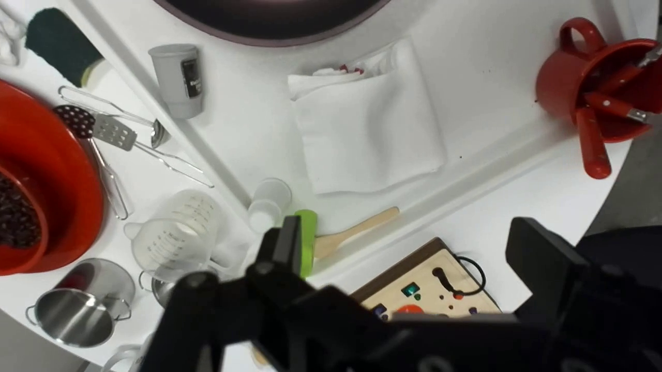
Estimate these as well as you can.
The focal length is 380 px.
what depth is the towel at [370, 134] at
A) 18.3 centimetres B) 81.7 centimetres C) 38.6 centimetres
C
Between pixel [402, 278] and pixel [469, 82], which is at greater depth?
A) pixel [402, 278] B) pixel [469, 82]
A
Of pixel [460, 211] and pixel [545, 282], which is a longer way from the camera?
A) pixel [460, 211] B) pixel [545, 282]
A
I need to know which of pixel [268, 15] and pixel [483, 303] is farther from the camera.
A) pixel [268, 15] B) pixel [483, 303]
B
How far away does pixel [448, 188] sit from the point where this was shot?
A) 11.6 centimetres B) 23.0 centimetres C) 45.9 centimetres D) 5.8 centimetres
C
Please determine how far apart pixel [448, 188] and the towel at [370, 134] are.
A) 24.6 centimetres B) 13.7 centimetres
B
